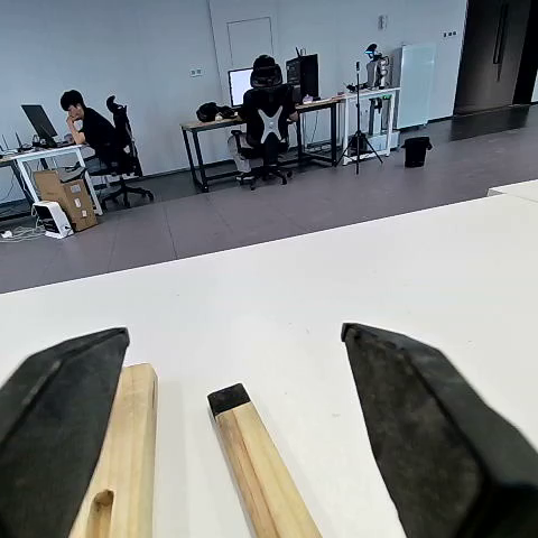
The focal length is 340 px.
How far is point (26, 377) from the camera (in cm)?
6.4
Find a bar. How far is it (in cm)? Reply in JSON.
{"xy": [258, 471], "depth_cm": 17.0}
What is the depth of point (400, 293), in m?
0.31
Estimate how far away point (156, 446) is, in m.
0.20
